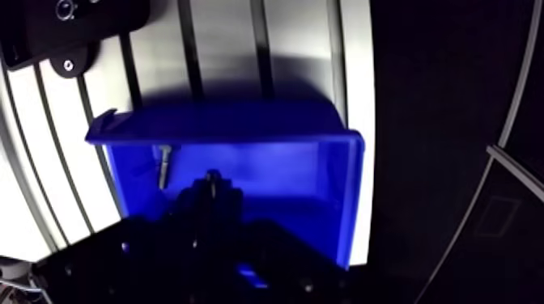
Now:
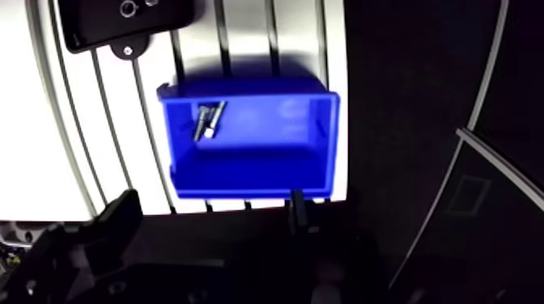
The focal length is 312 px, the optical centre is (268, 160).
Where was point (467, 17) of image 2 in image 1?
[499, 24]
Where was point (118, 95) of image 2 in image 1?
[66, 122]
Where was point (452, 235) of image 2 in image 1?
[477, 258]
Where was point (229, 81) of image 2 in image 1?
[200, 106]
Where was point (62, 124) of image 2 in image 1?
[15, 154]
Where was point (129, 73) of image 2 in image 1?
[76, 95]
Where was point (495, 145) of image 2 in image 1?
[527, 163]
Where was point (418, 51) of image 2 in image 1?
[447, 61]
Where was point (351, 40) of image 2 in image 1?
[376, 49]
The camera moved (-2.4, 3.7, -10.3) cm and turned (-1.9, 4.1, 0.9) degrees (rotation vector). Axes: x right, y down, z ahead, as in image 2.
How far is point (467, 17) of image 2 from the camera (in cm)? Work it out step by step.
In image 1: (499, 24)
Lens distortion: too large to triangulate
Depth ≈ 106.4 cm
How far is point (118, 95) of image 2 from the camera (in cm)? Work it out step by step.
In image 1: (66, 122)
Lens distortion: too large to triangulate
Depth ≈ 31.8 cm
